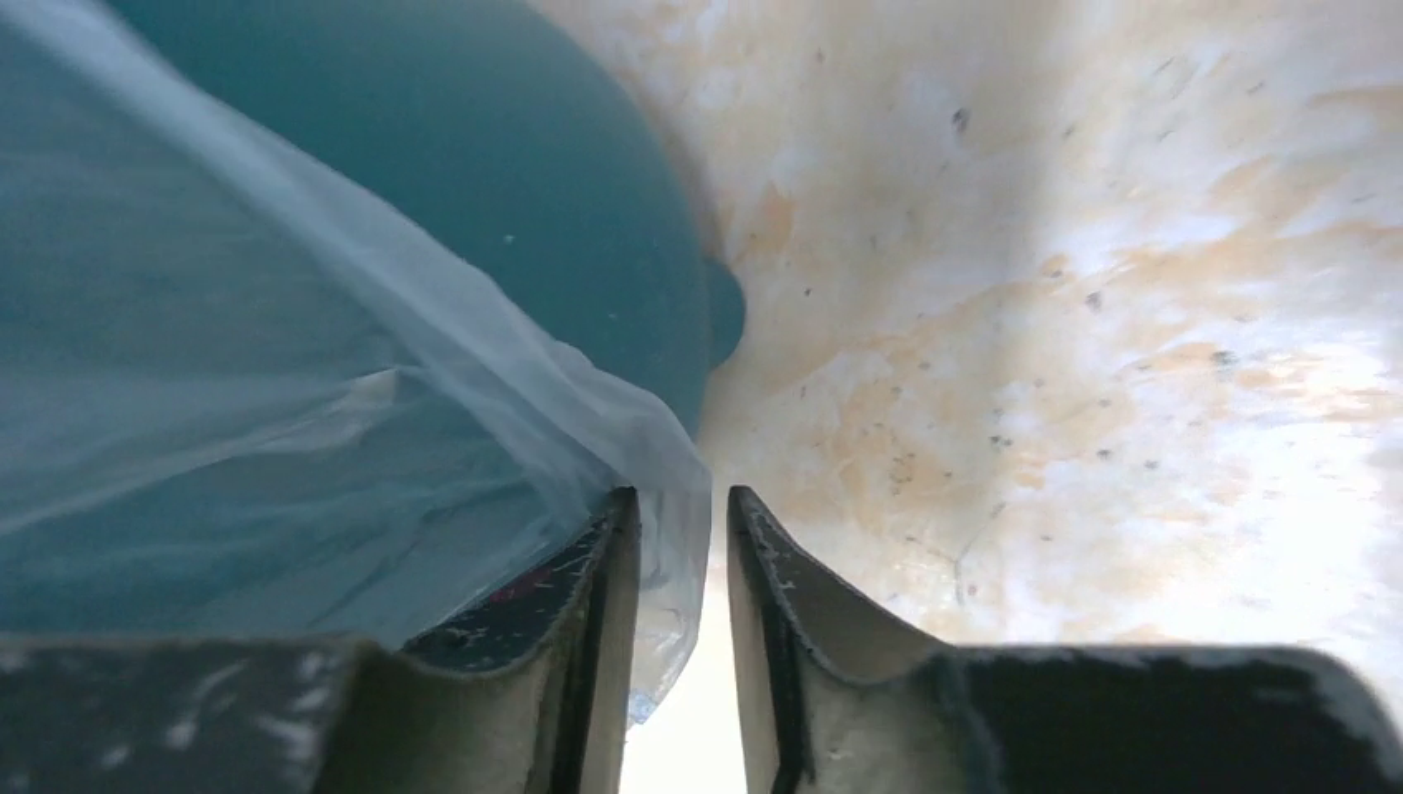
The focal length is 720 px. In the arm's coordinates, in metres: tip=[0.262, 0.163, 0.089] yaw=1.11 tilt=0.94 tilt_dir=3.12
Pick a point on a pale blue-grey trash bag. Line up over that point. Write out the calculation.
Pale blue-grey trash bag: pixel (313, 442)
Where the gripper would land: (813, 460)
Offset right in the image ≈ -0.064 m
Offset up in the image ≈ 0.012 m
Image right, in the arm's axes = (cos(yaw), sin(yaw)) = (cos(1.11), sin(1.11)) = (0.445, 0.896)
Image up, in the arm's axes = (-sin(yaw), cos(yaw)) = (-0.896, 0.445)
Move = offset right × image right + offset up × image up = -0.064 × (0.445, 0.896) + 0.012 × (-0.896, 0.445) = (-0.039, -0.052) m
Goal = tip + move = (0.262, 0.163) + (-0.039, -0.052) = (0.223, 0.111) m
Length of the move = √((-0.039)² + (-0.052)²) = 0.065 m
Lined up to begin with (within 0.02 m)? 0.065 ≥ 0.02, so no
